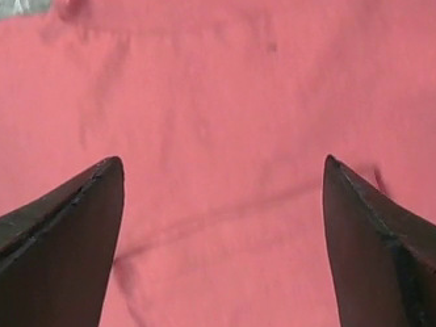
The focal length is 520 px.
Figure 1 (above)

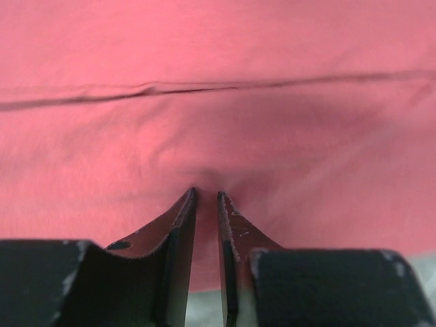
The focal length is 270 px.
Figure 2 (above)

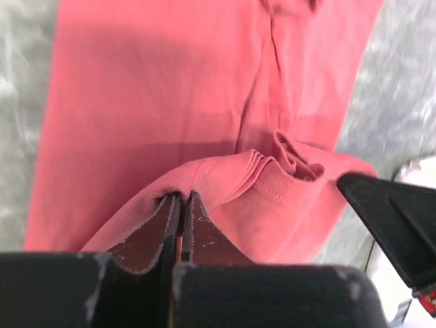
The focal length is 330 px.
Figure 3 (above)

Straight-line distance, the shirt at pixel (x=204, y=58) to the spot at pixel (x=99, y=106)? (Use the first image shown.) 3.5 in
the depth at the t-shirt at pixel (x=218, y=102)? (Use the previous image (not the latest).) 5.6 in
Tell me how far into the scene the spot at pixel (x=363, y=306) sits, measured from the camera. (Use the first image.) 4.0 in
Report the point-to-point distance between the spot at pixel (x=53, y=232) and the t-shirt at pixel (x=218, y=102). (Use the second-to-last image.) 4.7 in
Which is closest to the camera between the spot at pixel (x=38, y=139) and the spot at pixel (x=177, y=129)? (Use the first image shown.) The spot at pixel (x=177, y=129)
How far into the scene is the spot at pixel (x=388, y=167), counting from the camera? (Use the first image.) 10.3 in
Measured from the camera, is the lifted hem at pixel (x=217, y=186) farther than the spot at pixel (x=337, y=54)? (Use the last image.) No
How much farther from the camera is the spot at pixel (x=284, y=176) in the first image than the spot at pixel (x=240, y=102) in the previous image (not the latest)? 5.8 in
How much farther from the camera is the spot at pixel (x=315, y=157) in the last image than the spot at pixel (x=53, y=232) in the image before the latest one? 3.6 in
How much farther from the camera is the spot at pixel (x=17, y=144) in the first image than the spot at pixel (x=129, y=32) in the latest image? 8.9 in
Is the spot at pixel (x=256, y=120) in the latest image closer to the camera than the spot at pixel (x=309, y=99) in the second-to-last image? No
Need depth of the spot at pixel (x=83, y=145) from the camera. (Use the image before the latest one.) 5.6 in
